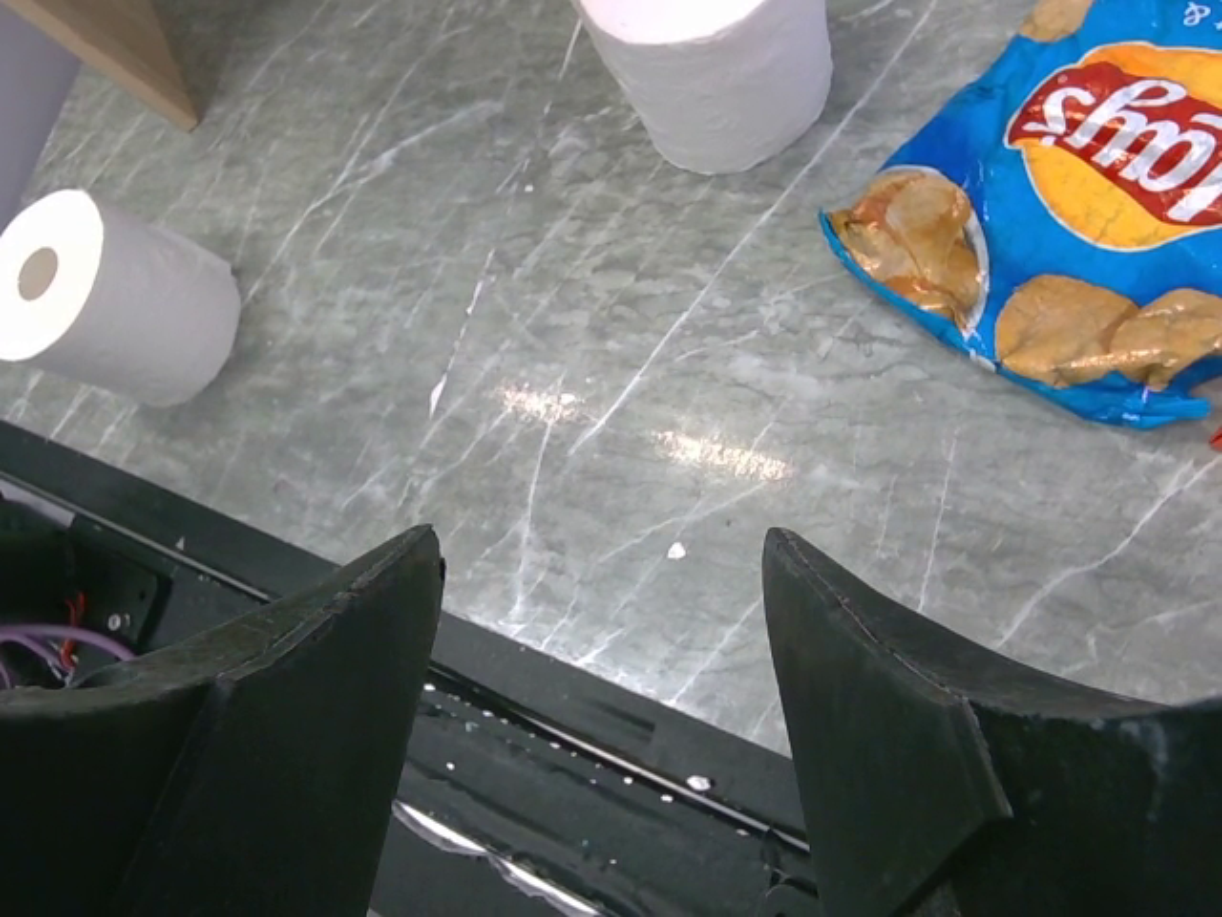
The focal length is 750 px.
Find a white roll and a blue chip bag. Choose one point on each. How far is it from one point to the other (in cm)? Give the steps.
White roll: at (117, 304), depth ~ 44.7 cm
Blue chip bag: at (1041, 228), depth ~ 32.8 cm
Offset in the image plane ~ 49.0 cm
Depth offset = 44.7 - 32.8 = 11.9 cm
Total distance = sqrt(offset in the image plane**2 + depth offset**2) = sqrt(49.0**2 + 11.9**2) = 50.4 cm
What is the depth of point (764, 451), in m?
0.375
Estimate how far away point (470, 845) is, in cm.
37.8
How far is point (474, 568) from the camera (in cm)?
41.7
